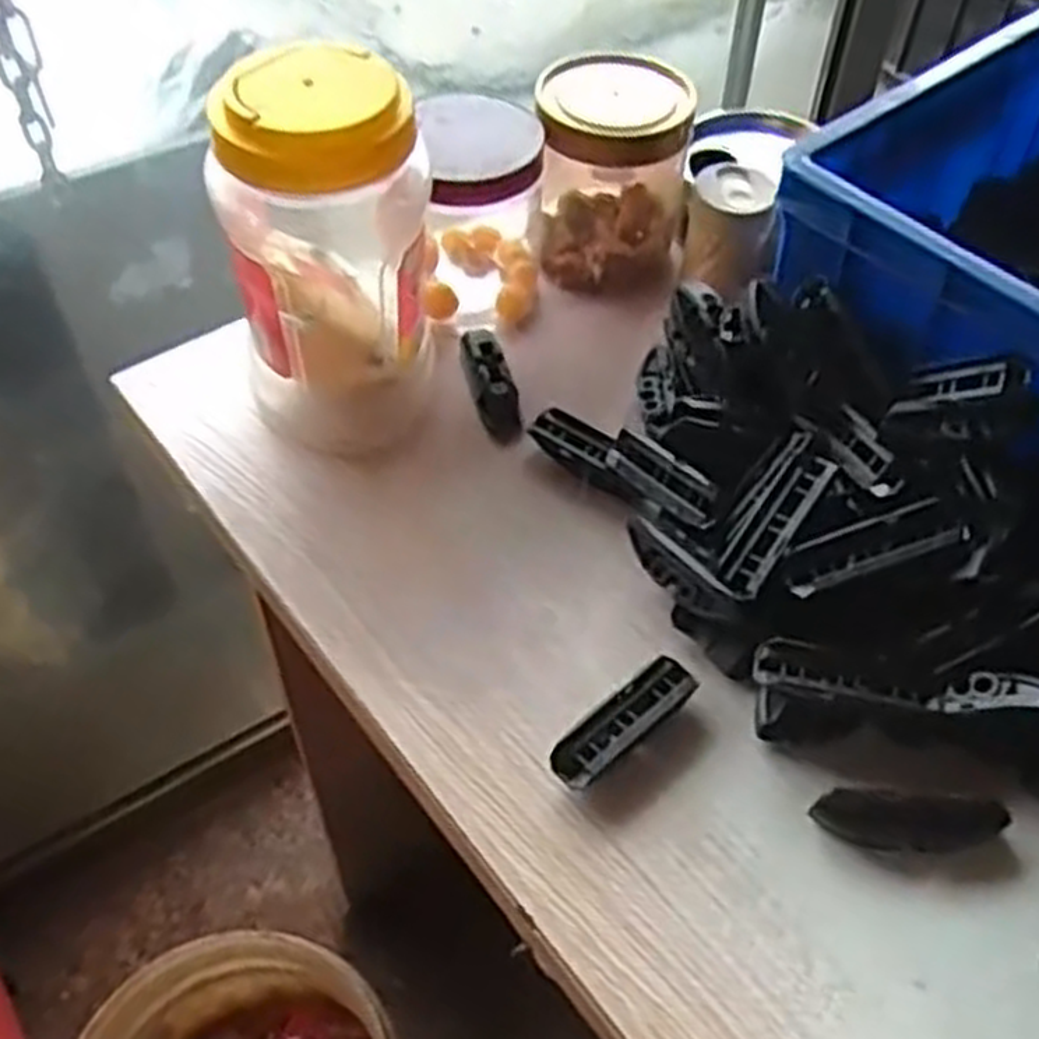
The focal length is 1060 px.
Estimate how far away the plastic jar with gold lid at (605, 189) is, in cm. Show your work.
Edges: (615, 52), (615, 296)
Real size ≈ 14.1 cm
Size in the image = 296 − 52 = 244 px
Depth = focal length × real size ÷ size in the image = 1060 × 14.1 ÷ 244 = 61.3 cm
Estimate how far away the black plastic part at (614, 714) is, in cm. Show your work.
Edges: (557, 777), (684, 668)
Real size ≈ 6.9 cm
Size in the image = √((684 − 557)² + (777 − 668)²) = 167 px
Depth = focal length × real size ÷ size in the image = 1060 × 6.9 ÷ 167 = 43.8 cm
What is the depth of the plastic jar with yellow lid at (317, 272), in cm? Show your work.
Edges: (283, 44), (378, 450)
Real size ≈ 19.7 cm
Size in the image = √((378 − 283)² + (450 − 44)²) = 417 px
Depth = focal length × real size ÷ size in the image = 1060 × 19.7 ÷ 417 = 50.1 cm
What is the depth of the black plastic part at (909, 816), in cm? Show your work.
Edges: (808, 811), (1011, 821)
Real size ≈ 7.9 cm
Size in the image = √((1011 − 808)² + (821 − 811)²) = 203 px
Depth = focal length × real size ÷ size in the image = 1060 × 7.9 ÷ 203 = 41.3 cm
